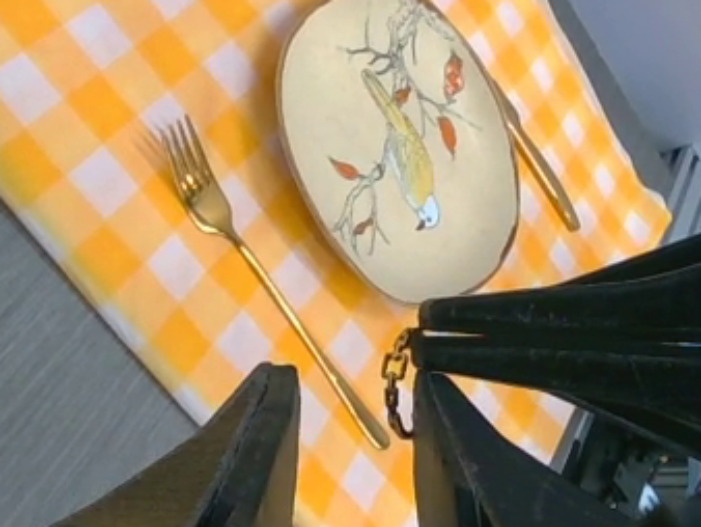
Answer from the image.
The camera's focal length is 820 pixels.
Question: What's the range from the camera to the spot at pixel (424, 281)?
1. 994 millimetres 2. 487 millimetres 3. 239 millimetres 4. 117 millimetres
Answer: 2. 487 millimetres

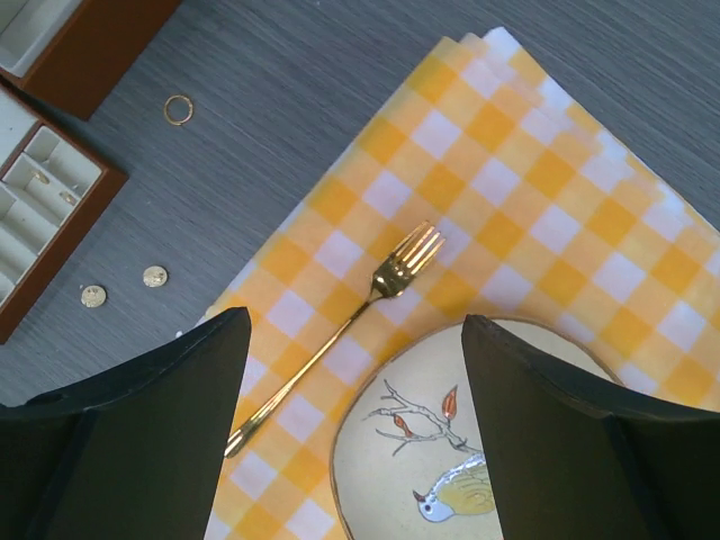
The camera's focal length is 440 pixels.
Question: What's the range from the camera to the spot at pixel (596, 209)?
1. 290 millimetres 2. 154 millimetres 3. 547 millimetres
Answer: 1. 290 millimetres

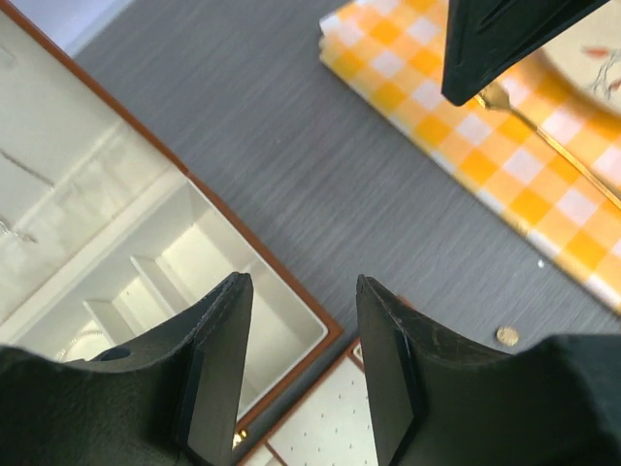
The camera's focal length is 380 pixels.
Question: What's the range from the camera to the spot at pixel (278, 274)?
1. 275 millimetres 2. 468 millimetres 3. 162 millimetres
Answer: 1. 275 millimetres

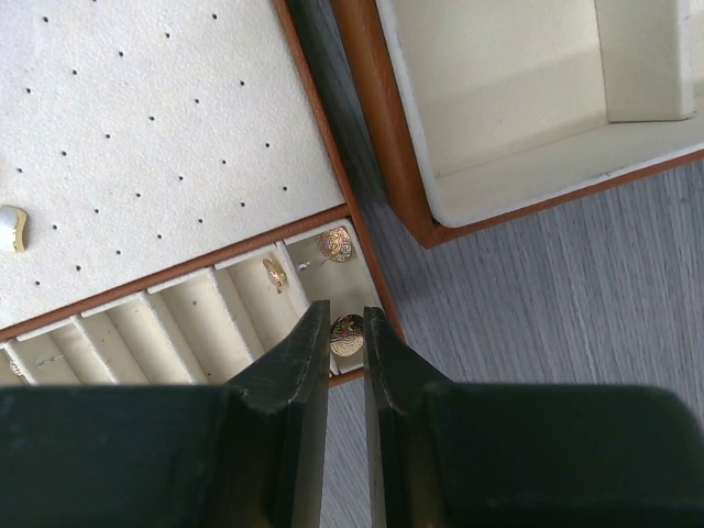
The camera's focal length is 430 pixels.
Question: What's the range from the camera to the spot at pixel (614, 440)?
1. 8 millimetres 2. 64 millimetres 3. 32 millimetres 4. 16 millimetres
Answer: 3. 32 millimetres

